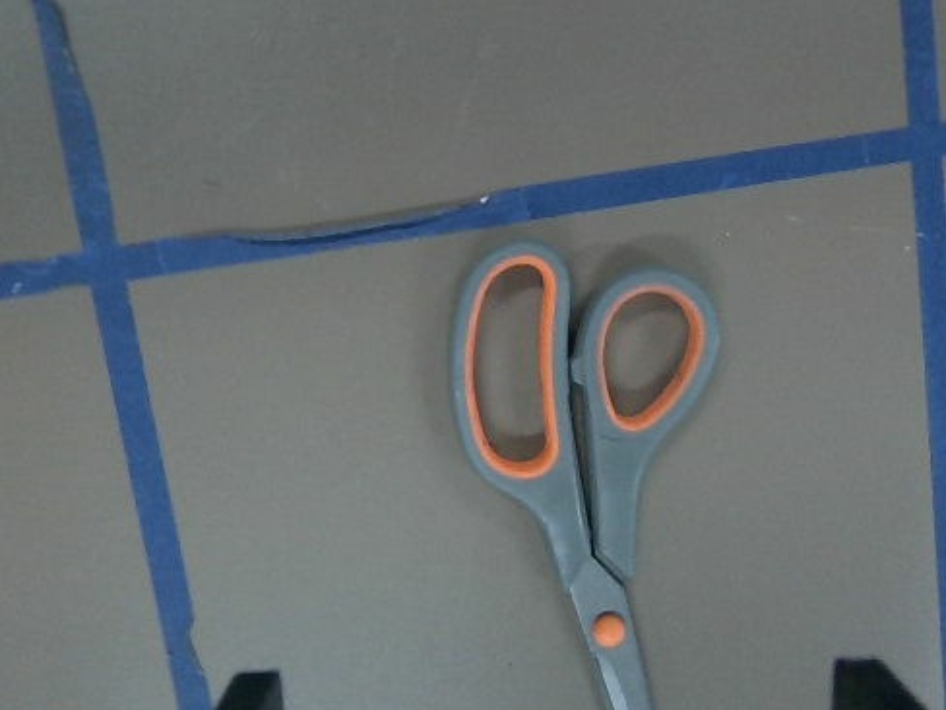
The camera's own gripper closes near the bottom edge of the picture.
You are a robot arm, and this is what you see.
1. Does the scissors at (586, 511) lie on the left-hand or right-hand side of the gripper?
right
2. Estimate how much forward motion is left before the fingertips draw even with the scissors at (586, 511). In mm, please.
108 mm
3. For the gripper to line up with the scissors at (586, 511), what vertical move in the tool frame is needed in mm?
1 mm up
